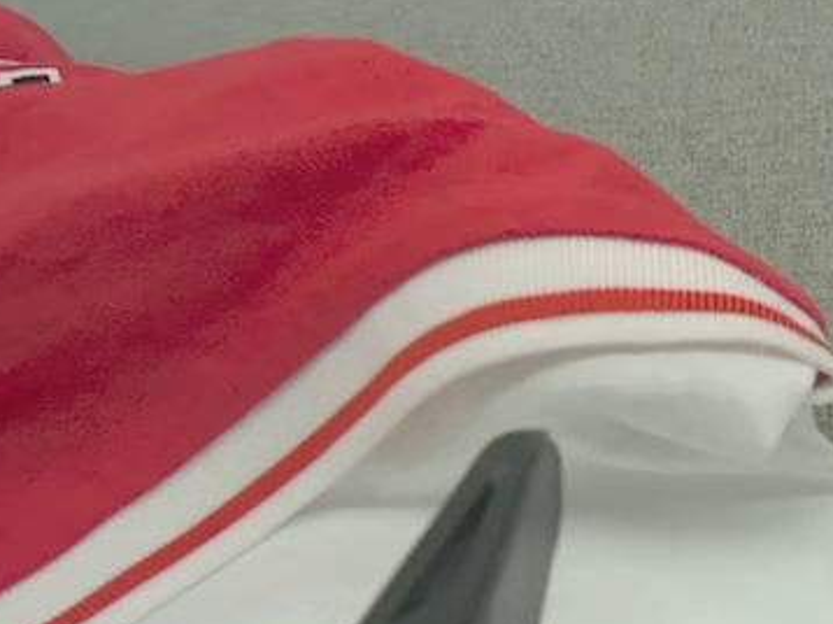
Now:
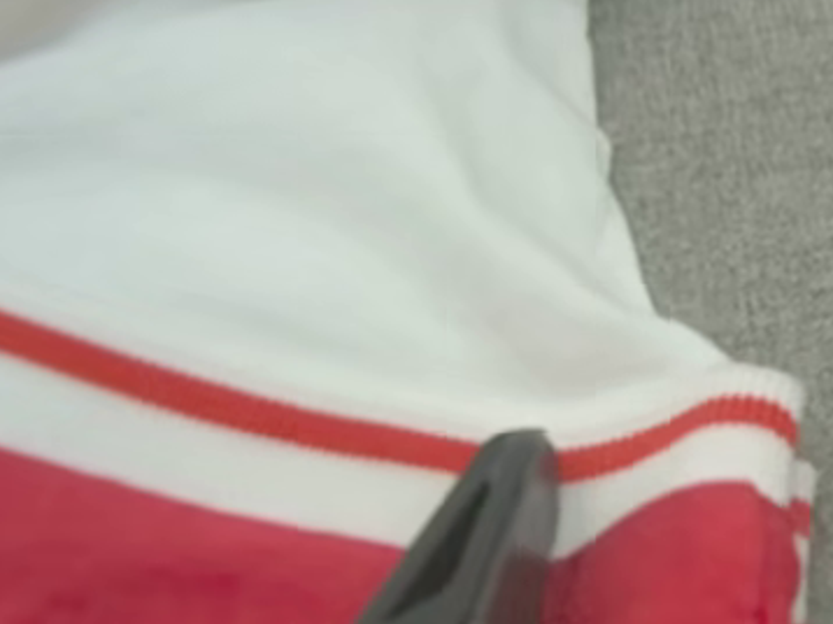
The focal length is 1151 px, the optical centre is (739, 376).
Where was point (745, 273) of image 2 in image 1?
out of view
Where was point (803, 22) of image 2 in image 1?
out of view
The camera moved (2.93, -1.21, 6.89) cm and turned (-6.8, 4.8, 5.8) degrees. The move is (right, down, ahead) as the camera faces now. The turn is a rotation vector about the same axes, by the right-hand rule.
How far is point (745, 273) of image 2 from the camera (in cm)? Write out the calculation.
In image 1: out of view, so can't triangulate
Depth ≈ 12.4 cm
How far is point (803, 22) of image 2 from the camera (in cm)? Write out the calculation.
In image 1: out of view, so can't triangulate
Depth ≈ 15.2 cm
